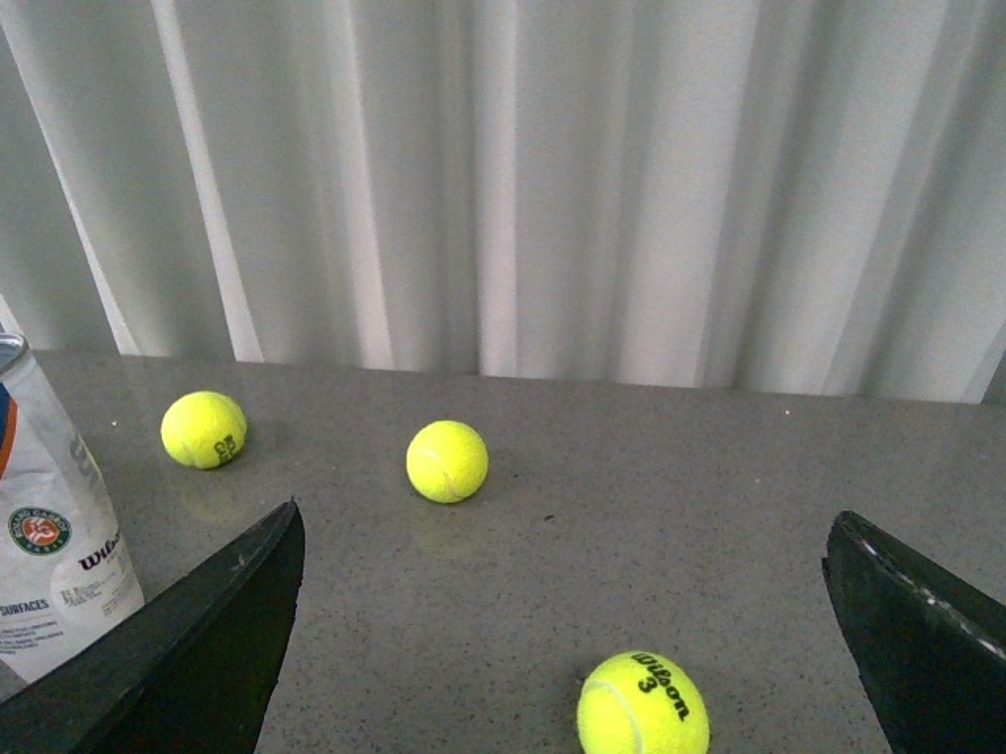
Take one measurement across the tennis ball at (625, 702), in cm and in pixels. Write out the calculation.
Real span ~ 6.4 cm
Edge pixels: (579, 702), (703, 702)
Span in pixels = 703 - 579 = 124 px
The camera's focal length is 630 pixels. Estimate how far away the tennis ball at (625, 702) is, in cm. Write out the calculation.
Depth = focal length * real span / span in pixels = 630 * 6.4 / 124 = 32.5 cm
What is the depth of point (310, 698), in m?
0.375
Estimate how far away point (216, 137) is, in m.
0.598
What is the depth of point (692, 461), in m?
0.588
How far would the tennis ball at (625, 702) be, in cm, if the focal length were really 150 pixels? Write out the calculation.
Depth = focal length * real span / span in pixels = 150 * 6.4 / 124 = 7.7 cm
